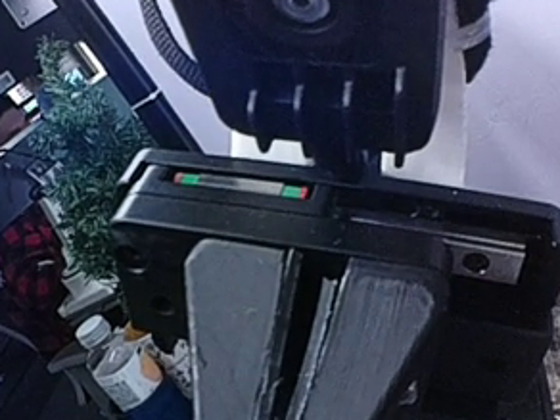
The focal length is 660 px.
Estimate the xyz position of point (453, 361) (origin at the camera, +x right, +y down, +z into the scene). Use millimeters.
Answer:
(40, 34, 145)

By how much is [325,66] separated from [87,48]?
68.8 centimetres

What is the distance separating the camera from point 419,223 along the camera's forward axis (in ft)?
0.444

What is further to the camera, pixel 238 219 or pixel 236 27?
pixel 238 219

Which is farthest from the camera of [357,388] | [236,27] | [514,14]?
[514,14]

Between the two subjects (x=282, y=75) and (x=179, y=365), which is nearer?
(x=282, y=75)

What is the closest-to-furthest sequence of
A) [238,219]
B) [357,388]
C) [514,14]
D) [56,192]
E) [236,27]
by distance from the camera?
[236,27] < [357,388] < [238,219] < [514,14] < [56,192]

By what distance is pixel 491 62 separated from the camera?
671mm

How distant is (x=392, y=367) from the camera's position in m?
0.110

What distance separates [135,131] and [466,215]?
663 millimetres

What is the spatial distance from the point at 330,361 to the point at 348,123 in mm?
41

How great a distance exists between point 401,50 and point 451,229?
0.201 feet

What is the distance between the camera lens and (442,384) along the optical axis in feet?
0.495

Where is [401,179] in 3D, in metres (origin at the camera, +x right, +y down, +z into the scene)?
(0.026, -0.007, 0.141)

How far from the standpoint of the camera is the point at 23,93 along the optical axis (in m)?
0.807

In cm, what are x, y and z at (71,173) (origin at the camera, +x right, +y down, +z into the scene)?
(-24.6, -4.6, 75.5)

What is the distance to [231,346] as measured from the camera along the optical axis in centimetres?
11.5

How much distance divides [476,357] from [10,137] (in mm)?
816

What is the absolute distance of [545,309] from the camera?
13.6cm

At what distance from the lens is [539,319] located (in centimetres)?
13.6

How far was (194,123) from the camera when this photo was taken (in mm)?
756

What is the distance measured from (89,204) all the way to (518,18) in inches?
20.41

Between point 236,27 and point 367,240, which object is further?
point 367,240
